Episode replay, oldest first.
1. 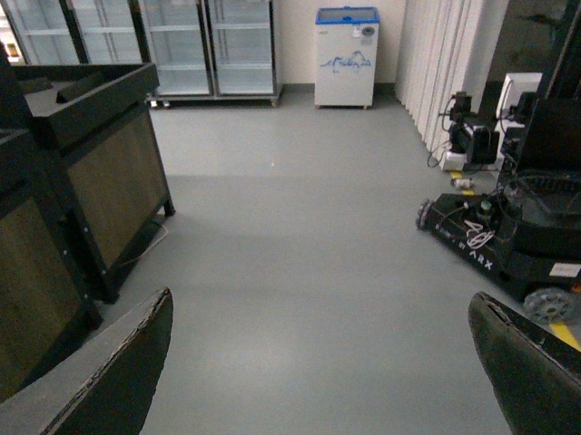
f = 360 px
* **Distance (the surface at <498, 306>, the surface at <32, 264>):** 1.108 m.
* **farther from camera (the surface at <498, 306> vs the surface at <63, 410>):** The surface at <498, 306>.
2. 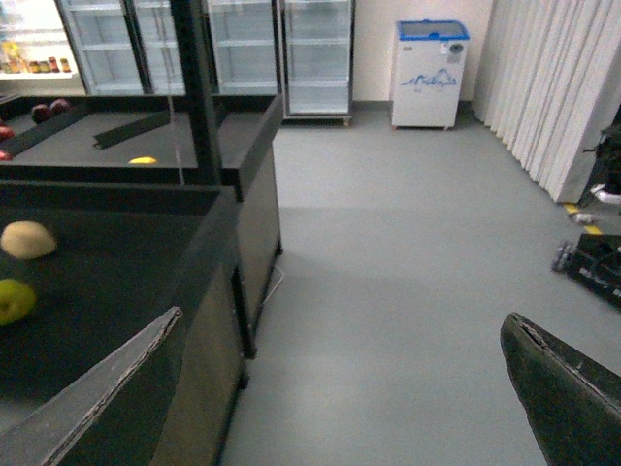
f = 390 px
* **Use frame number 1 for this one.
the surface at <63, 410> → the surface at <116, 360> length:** 0.014 m.
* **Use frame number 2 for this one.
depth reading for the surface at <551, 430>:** 0.082 m.
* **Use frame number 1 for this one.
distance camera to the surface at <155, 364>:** 0.089 m.
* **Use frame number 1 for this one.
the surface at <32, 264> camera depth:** 0.926 m.
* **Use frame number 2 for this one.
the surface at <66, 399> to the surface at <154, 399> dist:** 0.020 m.
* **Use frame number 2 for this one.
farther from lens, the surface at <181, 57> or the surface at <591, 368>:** The surface at <181, 57>.
